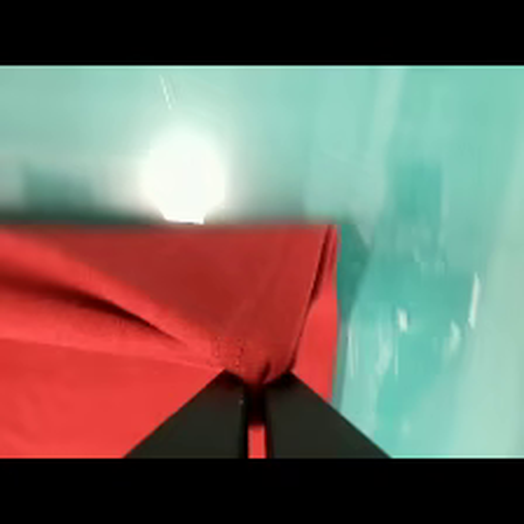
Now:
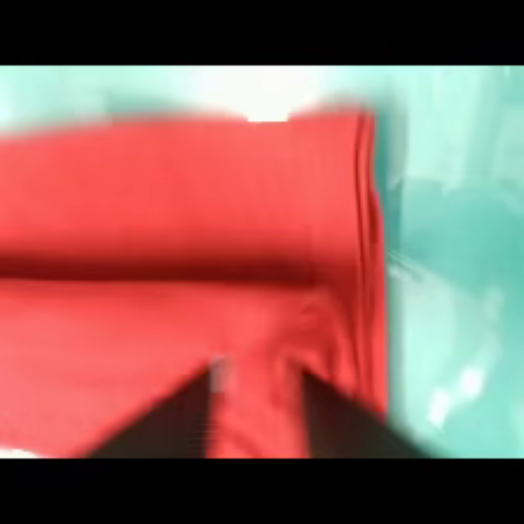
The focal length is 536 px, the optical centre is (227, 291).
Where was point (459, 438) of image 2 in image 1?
out of view
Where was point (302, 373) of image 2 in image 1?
on the gripper
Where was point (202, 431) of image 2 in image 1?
on the gripper
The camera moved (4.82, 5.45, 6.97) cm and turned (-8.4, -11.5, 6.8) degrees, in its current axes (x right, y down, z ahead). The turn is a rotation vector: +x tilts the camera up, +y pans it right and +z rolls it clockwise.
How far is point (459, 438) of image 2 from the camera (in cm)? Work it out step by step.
In image 1: out of view, so can't triangulate
Estimated depth ≈ 24.4 cm
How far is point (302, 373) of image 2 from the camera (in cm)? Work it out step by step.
In image 1: it moves with the camera, so can't triangulate
Estimated depth ≈ 15.2 cm
